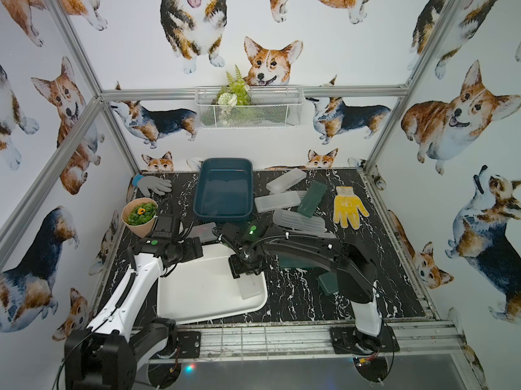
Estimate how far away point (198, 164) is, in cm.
125.9
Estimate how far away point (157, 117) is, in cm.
104.4
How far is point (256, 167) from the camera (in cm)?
127.9
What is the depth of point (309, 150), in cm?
121.0
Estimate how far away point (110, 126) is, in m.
1.024
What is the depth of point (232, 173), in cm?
121.3
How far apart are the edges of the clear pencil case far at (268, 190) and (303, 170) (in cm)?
22.2
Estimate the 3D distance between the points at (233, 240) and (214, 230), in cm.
7.0
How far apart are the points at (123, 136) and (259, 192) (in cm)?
66.5
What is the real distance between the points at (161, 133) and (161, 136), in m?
0.014
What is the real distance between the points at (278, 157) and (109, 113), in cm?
78.0
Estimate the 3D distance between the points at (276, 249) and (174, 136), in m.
0.796
